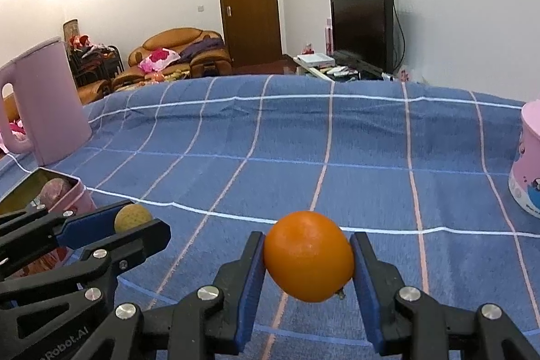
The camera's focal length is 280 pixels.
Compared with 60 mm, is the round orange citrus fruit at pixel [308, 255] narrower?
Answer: Yes
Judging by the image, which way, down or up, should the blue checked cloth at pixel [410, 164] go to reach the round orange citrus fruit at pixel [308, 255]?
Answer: Down
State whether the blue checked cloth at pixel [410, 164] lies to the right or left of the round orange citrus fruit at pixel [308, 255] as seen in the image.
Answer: Right
